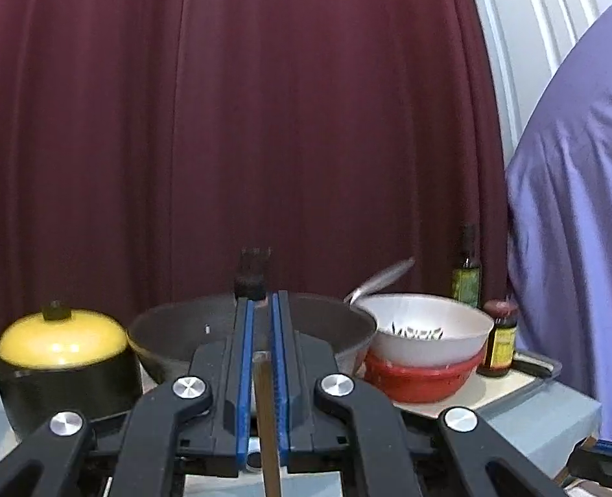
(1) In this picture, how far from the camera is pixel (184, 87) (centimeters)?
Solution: about 74.9 cm
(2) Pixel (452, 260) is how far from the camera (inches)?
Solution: about 37.0 in
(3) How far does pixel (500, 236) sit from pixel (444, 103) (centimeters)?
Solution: about 34.6 cm
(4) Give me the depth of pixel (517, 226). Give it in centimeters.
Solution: about 86.7 cm
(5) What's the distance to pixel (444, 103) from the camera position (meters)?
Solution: about 0.880 m
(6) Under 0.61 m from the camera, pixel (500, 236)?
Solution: no
